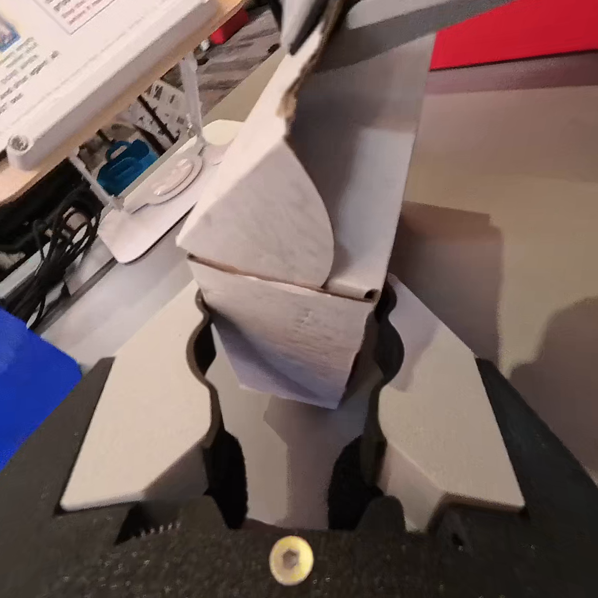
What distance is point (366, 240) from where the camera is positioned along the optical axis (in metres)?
0.095

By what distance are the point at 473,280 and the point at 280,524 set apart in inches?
5.92

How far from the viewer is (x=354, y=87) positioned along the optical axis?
0.415 feet

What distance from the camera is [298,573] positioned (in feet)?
0.170

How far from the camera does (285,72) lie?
10.2 cm

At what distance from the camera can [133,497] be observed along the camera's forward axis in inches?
2.35

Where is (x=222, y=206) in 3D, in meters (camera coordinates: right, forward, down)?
(-0.018, 0.086, -0.022)

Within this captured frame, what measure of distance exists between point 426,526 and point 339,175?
0.294 feet

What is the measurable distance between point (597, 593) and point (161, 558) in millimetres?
62

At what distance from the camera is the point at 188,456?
0.217 feet

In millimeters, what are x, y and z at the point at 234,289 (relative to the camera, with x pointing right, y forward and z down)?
(-19, 101, -3)

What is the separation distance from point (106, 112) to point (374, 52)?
11.00 inches

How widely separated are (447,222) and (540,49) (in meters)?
0.161

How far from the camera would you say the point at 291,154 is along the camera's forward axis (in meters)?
0.074

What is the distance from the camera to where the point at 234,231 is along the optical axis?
0.291ft

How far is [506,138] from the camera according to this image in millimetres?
233

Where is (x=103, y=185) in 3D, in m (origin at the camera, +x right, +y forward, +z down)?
(-1.068, 1.958, -0.621)
